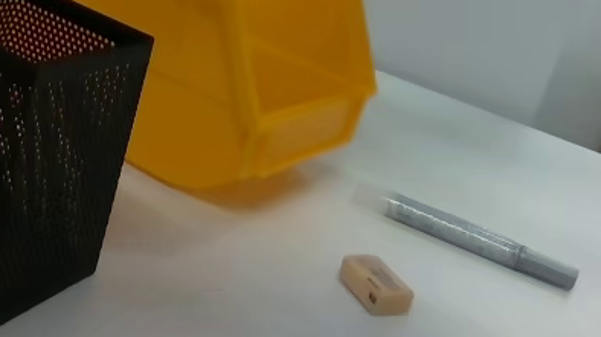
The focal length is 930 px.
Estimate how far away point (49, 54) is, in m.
0.393
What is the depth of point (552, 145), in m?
0.770
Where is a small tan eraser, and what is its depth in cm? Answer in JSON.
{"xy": [368, 278], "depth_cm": 44.6}
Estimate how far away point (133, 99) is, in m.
0.370
